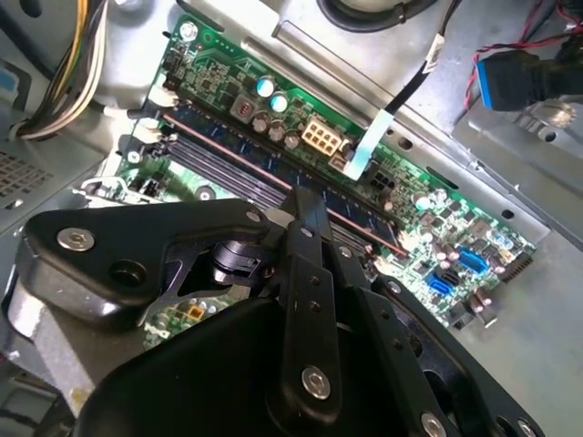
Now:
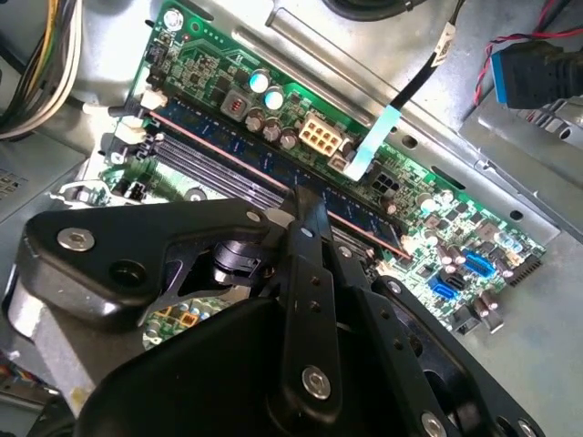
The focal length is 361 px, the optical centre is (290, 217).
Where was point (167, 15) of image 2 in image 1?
[183, 27]
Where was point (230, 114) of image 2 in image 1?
[239, 116]
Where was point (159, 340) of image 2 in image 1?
[167, 333]
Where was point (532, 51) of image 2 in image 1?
[511, 59]
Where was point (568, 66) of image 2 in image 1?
[542, 71]
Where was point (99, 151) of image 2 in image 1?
[117, 151]
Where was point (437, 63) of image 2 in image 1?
[428, 70]
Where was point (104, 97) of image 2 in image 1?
[123, 101]
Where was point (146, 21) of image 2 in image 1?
[163, 32]
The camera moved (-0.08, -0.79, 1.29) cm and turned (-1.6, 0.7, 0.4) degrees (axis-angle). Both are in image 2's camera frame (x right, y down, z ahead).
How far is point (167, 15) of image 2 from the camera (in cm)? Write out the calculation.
In image 1: (183, 27)
Lens distortion: small
With the camera's turn undone = (183, 27) rotated by (1.6, -0.7, -0.4) degrees = (175, 14)
Disparity in x = 175 - 167 = 8 px, too small to triangulate
Depth: about 15.0 cm
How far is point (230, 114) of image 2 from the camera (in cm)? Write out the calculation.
In image 1: (239, 116)
Lens distortion: small
With the camera's turn undone = (239, 116) rotated by (1.6, -0.7, -0.4) degrees = (233, 105)
Disparity in y = 105 - 114 = -9 px, too small to triangulate
Depth: about 16.4 cm
